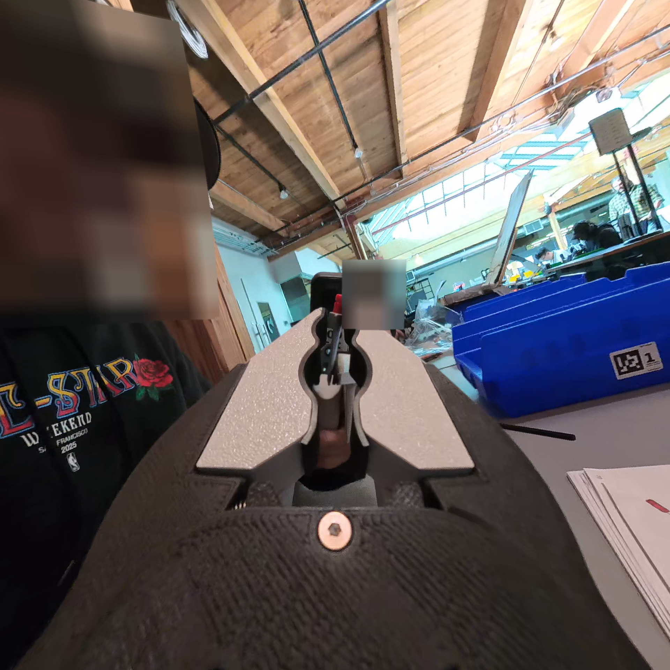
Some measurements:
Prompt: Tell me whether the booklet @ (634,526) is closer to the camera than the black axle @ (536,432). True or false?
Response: True.

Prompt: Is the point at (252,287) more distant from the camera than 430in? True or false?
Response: False.

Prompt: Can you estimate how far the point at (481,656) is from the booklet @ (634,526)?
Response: Around 201mm, point to point.

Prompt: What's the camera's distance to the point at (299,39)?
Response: Maybe 2459mm.

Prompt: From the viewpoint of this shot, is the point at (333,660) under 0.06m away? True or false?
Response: True.

